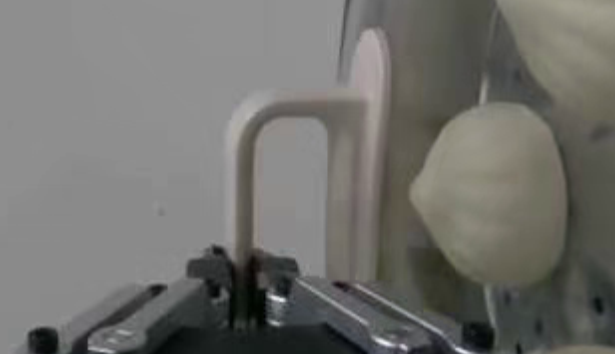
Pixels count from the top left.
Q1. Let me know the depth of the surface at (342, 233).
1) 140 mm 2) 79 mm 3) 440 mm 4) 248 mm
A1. 4

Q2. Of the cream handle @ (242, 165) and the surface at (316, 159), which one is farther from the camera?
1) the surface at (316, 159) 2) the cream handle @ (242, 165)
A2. 1

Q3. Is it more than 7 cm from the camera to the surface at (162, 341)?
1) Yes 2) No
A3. 1

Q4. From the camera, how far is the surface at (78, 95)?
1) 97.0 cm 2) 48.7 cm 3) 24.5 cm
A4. 2

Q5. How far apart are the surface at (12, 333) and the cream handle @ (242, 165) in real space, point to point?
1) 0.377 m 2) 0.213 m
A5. 1

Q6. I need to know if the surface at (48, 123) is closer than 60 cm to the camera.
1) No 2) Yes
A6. 2

